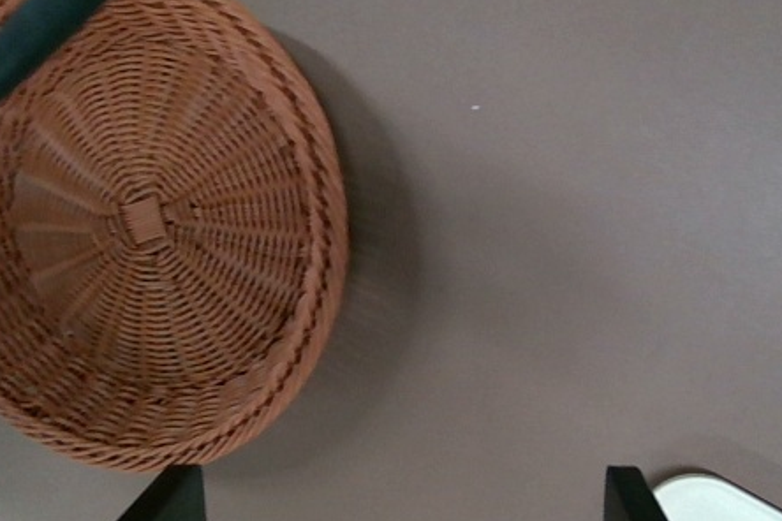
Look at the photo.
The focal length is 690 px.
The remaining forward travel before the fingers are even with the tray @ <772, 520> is 0.193 m.
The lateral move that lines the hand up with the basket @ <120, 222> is 0.201 m to the left.
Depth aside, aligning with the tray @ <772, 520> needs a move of 0.186 m to the right and 0.128 m down.
